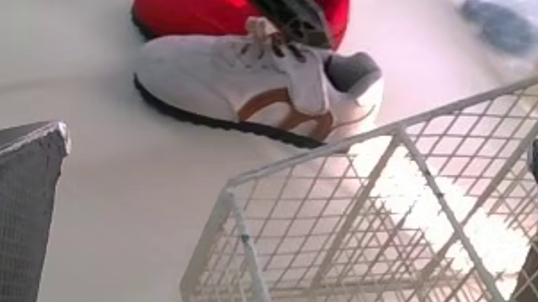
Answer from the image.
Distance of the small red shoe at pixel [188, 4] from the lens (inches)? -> 19.0 inches.
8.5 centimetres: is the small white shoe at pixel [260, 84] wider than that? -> No.
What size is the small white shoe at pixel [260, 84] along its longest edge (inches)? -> 6.2 inches.
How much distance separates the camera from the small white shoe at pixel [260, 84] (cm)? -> 43.2 centimetres.
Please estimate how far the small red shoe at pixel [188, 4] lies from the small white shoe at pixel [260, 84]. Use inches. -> 3.6 inches.
